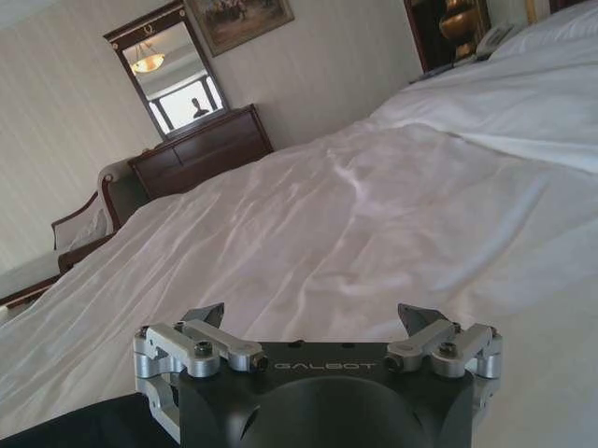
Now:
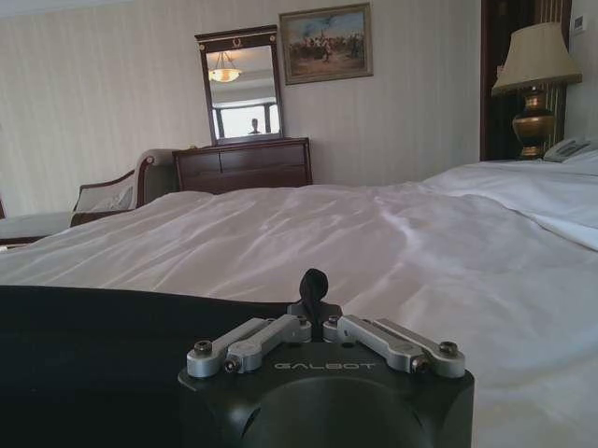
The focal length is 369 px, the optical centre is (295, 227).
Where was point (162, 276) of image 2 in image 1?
[158, 298]
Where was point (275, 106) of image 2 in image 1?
[210, 79]
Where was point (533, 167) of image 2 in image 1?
[458, 77]
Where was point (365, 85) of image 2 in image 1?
[291, 31]
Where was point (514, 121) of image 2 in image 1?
[441, 25]
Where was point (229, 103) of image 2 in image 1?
[164, 90]
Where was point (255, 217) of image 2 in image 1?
[224, 209]
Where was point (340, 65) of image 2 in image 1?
[259, 19]
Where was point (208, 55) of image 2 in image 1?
[125, 51]
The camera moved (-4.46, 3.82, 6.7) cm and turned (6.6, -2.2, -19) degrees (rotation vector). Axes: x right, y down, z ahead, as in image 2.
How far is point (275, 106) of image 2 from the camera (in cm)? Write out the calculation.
In image 1: (210, 79)
Lens distortion: small
With the camera's turn undone = (210, 79) rotated by (-6.6, 2.2, 19) degrees = (271, 110)
Shift in x = 271 - 275 = -4 px, too small to triangulate
Depth ~ 340.5 cm
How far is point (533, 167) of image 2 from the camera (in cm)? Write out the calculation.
In image 1: (458, 77)
Lens distortion: small
With the camera's turn undone = (458, 77) rotated by (-6.6, 2.2, 19) degrees = (503, 183)
Shift in x = 503 - 533 = -30 px
Pixels from centre = 503 - 295 = 208 px
Depth = (focal length * move right - pixels from centre * move ahead) / shift = (369 * (-4.46) - 208 * 6.7) / (-30) = (-1645.74 - 1393.6) / (-30) = -3039.34 / (-30) = 101.3 cm
